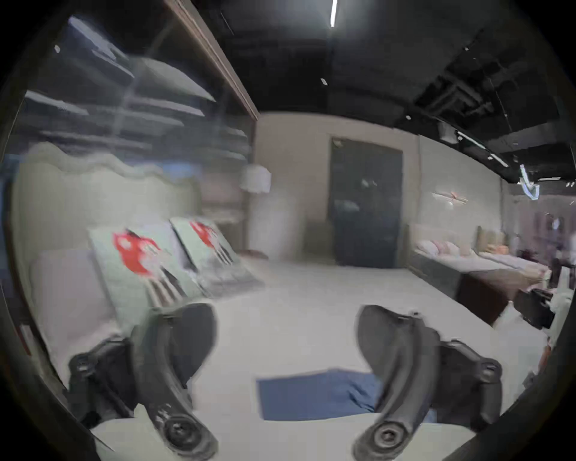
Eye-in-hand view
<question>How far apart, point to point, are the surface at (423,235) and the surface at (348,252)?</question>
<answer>Approximately 148 centimetres</answer>
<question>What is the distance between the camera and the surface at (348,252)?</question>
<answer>Approximately 288 centimetres</answer>
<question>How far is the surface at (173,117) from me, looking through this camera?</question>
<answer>Approximately 96 centimetres</answer>
